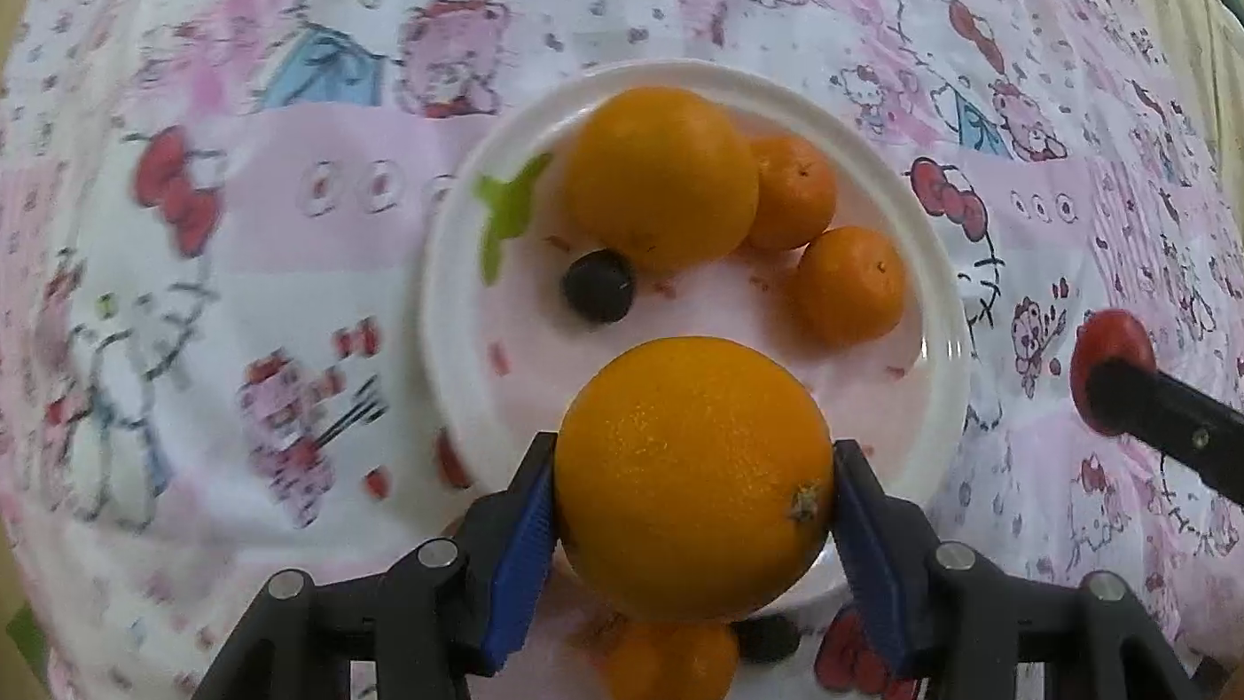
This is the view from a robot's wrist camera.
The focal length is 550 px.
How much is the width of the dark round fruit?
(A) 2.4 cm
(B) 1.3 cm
A

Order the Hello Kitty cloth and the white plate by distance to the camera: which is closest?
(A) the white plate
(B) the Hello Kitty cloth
B

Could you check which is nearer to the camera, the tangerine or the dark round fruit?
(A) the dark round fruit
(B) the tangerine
B

